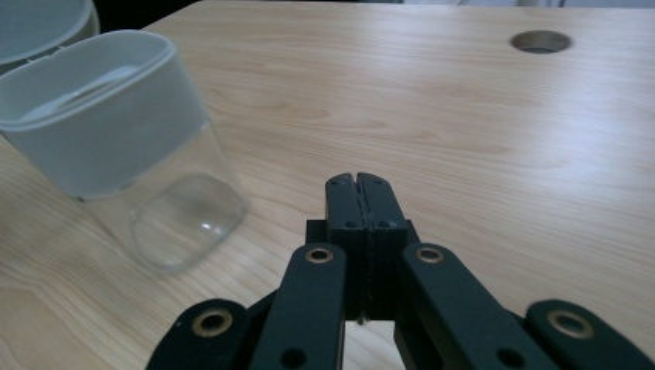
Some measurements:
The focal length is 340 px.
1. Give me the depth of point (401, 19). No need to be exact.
0.39 m
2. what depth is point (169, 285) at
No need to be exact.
0.18 m
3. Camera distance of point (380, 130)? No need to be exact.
0.25 m
